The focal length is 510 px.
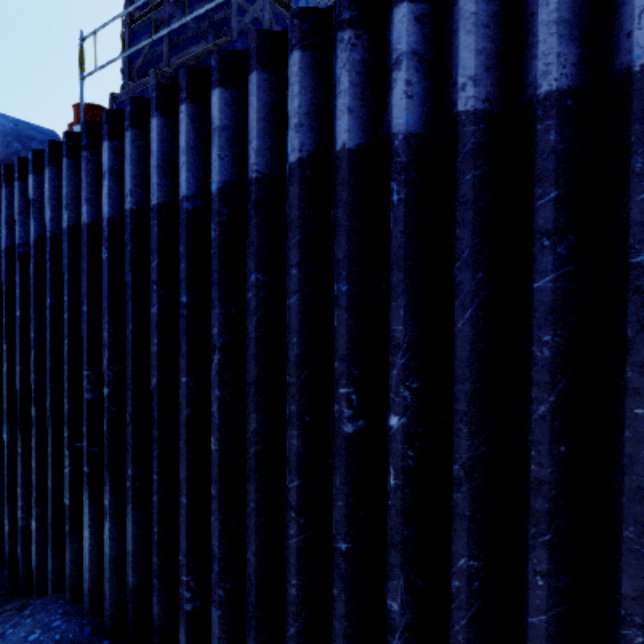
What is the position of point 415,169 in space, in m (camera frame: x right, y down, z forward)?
(0.67, -1.04, 3.62)

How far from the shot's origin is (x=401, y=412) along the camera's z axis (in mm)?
3526

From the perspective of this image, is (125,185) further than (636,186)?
Yes

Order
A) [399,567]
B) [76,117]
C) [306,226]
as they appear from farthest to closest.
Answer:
[76,117] > [306,226] > [399,567]

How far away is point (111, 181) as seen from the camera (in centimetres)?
626

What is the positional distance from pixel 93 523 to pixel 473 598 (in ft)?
16.5

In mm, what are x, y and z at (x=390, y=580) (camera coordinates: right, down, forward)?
(499, 1864, 3507)

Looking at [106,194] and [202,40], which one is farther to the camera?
[202,40]

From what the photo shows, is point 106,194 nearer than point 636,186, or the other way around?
point 636,186

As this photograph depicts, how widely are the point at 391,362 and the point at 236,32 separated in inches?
194

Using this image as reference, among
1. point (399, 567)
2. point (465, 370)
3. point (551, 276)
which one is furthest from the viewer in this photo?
point (399, 567)

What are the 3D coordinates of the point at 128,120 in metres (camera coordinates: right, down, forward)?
(-2.08, -2.17, 5.98)

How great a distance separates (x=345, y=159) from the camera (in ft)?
13.0

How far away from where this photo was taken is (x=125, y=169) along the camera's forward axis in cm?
599

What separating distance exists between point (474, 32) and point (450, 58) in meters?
0.23

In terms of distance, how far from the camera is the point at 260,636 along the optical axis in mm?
4375

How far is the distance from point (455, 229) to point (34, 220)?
6.45 meters

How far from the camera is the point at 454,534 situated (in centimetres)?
321

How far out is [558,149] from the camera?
2968 millimetres

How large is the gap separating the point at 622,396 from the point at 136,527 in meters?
5.15

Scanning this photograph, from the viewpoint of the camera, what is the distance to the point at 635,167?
269cm

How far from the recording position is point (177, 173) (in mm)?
5606

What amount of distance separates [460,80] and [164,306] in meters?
3.60
